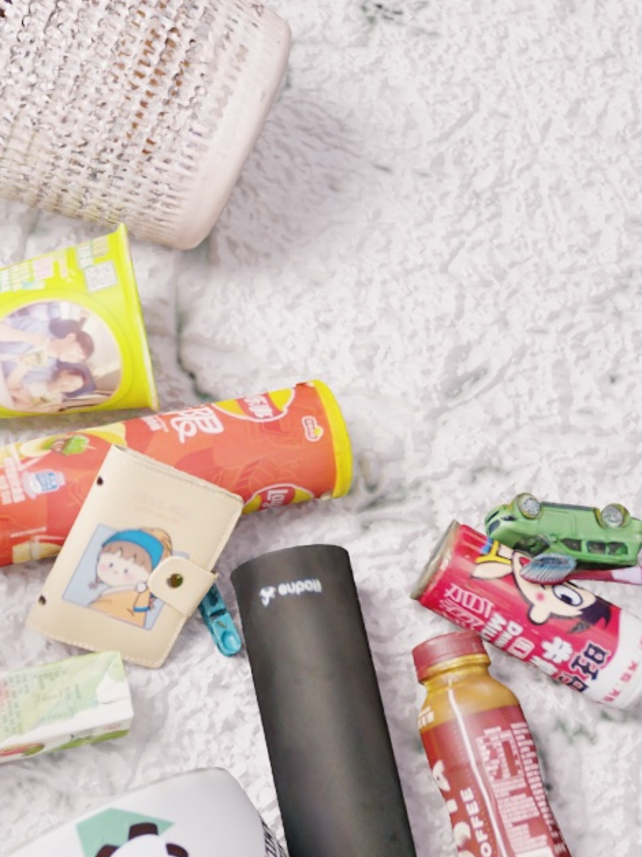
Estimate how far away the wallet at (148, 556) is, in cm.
68.9
